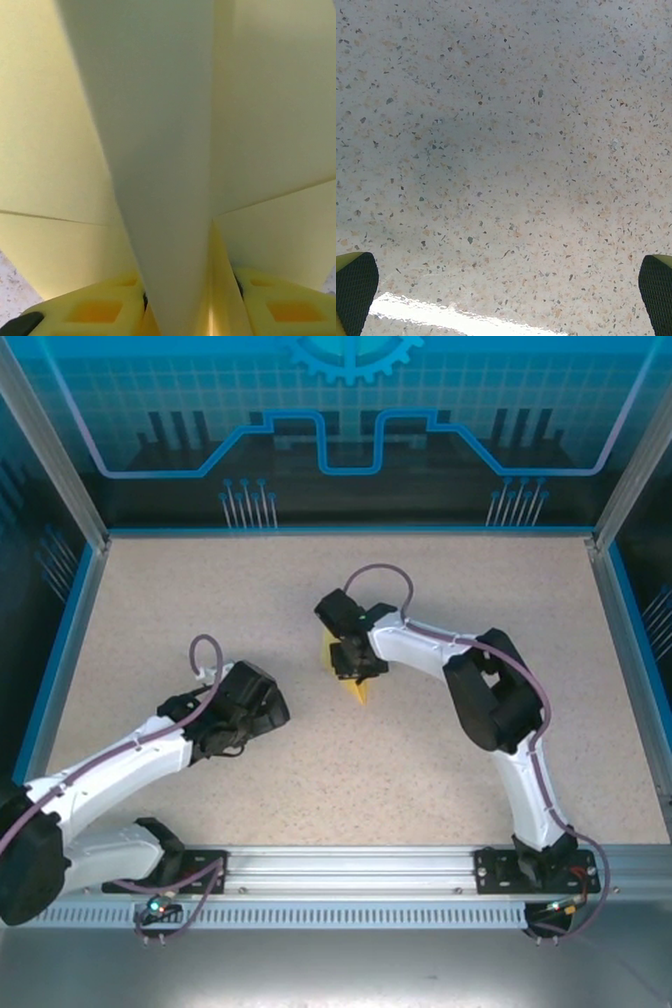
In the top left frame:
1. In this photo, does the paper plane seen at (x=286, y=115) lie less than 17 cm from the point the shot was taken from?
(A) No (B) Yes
B
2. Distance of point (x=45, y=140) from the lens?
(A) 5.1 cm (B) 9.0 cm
B
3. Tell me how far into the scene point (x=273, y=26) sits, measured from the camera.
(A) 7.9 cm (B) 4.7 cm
A
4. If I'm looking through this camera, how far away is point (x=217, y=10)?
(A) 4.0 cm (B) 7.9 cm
B
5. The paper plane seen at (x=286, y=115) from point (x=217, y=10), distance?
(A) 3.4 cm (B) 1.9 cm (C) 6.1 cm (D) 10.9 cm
A
